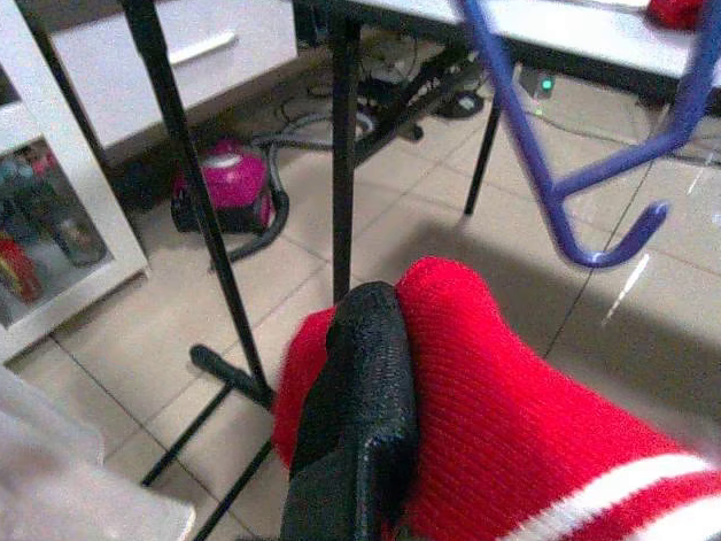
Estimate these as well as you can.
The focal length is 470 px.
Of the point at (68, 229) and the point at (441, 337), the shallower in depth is the point at (441, 337).
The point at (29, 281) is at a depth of 36.2 inches.
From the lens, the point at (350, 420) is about 2.4 inches away.
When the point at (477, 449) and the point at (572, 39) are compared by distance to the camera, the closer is the point at (477, 449).
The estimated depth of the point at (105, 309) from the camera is 40.4 inches.
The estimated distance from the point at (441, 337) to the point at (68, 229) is 41.8 inches.
